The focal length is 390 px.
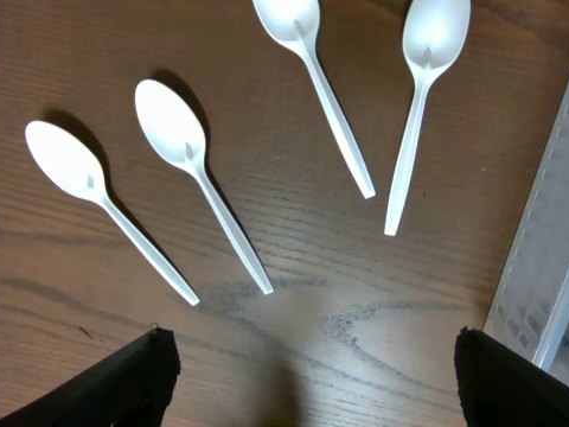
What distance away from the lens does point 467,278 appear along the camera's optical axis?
0.266m

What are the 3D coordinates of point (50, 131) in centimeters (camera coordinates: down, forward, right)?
(-5.6, 27.1, -15.8)

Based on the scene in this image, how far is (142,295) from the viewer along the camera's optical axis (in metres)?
0.306

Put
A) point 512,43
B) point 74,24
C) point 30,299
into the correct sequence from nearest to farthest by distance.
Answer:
point 512,43
point 74,24
point 30,299

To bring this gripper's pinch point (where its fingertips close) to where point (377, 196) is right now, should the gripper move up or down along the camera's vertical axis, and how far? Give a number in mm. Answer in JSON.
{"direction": "up", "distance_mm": 46}

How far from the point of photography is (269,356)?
0.303 meters

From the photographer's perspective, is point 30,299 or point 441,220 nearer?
point 441,220

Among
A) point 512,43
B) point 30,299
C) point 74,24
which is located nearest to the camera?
point 512,43

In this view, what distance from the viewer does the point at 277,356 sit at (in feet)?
0.990

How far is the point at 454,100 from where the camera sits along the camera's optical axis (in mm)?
242

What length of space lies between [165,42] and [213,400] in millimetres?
274

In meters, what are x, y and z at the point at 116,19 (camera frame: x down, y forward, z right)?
(-0.128, 0.261, -0.111)

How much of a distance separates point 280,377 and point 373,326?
3.40 inches

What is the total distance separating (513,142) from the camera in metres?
0.242

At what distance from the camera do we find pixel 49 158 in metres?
0.277

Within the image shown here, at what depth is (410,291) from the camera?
0.900ft

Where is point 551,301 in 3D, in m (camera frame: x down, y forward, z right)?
(0.044, 0.182, 0.134)

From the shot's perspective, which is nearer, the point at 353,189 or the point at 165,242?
the point at 353,189

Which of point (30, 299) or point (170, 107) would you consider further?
point (30, 299)

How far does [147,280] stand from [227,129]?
0.132m

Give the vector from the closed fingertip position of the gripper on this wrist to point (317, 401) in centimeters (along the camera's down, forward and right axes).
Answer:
(11.7, 21.1, 2.1)

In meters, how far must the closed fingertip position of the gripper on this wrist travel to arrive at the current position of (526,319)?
0.173

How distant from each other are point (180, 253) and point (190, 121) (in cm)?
9.8

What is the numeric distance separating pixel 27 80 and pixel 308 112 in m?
0.198

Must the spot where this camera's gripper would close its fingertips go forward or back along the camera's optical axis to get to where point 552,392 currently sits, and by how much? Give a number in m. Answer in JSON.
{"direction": "back", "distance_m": 0.035}

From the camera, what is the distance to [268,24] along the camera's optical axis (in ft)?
0.782

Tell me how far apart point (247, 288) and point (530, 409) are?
0.242 metres
